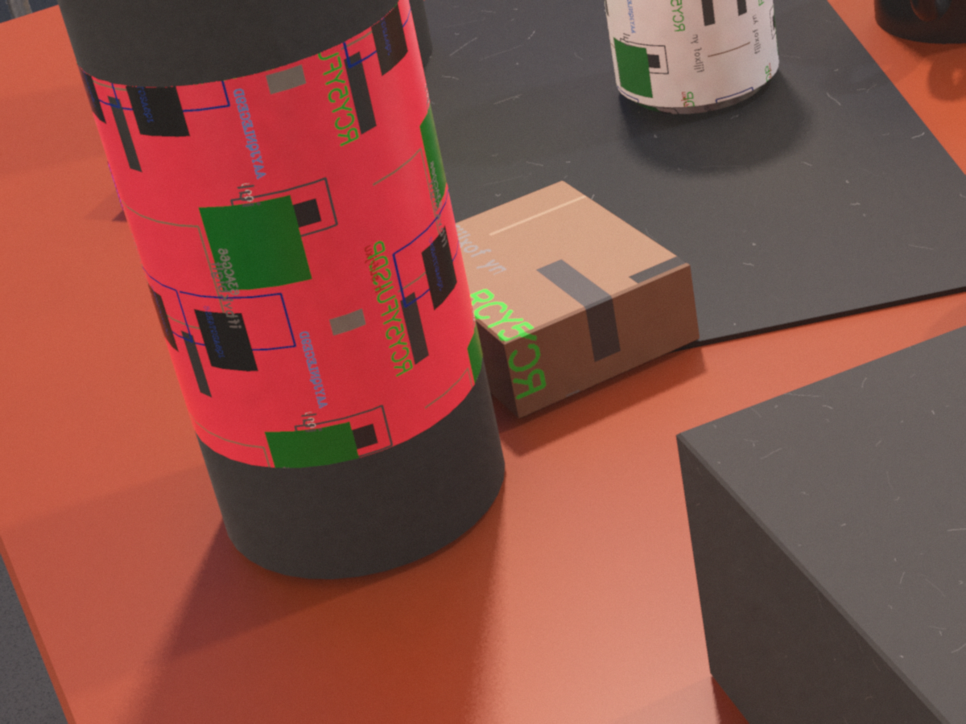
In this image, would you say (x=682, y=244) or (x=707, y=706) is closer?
(x=707, y=706)

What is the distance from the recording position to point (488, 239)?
602 millimetres

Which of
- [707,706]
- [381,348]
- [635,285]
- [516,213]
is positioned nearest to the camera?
[707,706]

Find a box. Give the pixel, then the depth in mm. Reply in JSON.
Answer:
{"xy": [569, 296], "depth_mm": 560}

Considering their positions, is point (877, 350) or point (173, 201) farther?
point (877, 350)

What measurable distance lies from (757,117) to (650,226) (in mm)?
93

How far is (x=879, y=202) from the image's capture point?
0.637 metres

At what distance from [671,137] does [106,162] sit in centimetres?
26.0

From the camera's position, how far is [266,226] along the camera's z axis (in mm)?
446

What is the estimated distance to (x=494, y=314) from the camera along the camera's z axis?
55.9 cm

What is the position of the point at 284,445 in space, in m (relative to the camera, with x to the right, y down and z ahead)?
(-0.054, 0.023, 0.483)

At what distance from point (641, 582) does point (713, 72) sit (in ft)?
0.952

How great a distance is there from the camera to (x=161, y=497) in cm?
56.2

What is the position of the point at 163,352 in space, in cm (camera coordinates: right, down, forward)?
(-11.6, -0.3, 64.1)

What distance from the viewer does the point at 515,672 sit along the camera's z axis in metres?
0.464

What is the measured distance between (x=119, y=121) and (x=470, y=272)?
169 mm

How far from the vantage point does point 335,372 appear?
470mm

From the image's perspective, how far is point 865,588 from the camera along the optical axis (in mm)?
353
